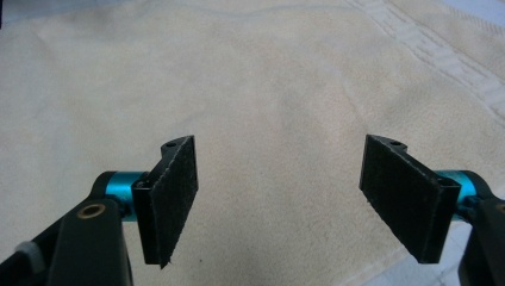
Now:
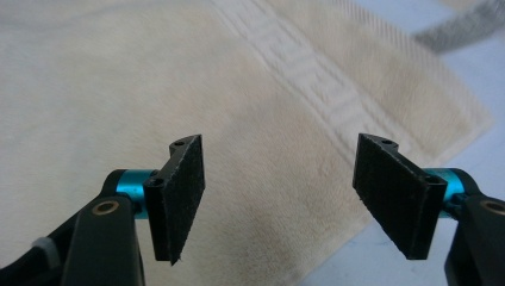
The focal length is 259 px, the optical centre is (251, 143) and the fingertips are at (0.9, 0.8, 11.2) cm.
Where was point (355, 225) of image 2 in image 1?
out of view
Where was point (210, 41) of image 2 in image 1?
[367, 37]
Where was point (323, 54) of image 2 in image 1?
[463, 54]
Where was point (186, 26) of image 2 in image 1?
[345, 26]
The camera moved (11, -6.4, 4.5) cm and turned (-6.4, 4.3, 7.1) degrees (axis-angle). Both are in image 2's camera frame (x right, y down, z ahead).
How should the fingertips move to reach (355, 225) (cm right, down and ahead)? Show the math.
Match in image 1: out of view, so can't triangulate
Estimated depth ≈ 13.8 cm
Right of the camera = (x - centre x) × depth / focal length = (355 - 251) × 13.8 / 259 = 5.5 cm
Down from the camera = (y - centre y) × depth / focal length = (225 - 143) × 13.8 / 259 = 4.4 cm
Offset = (right, down, depth) - fingertips = (5.5, 4.4, 13.8) - (0.9, 0.8, 11.2) = (4.6, 3.6, 2.6) cm
Is that point where the fingertips would close? no
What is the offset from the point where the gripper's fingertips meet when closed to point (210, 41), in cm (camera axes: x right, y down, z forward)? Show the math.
Match in image 1: (367, 37)
Lens distortion: small
Corrected for the turn = (367, 37) rotated by (6.4, -4.3, -7.1) degrees = (334, -8)
Shift in x = 334 - 210 = 124 px
Pixels from centre = 334 - 251 = 83 px
Depth = (focal length × move right - pixels from centre × move ahead) / shift = (259 × 11 - 83 × 4.5) / 124 = (2849 - 373.5) / 124 = 2475.5 / 124 = 20.0 cm
Right of the camera = (x - centre x) × depth / focal length = (210 - 251) × 20.0 / 259 = -3.2 cm
Down from the camera = (y - centre y) × depth / focal length = (41 - 143) × 20.0 / 259 = -7.9 cm
Offset = (right, down, depth) - fingertips = (-3.2, -7.9, 20.0) - (0.9, 0.8, 11.2) = (-4.1, -8.7, 8.8) cm
Is that point where the fingertips would close? no
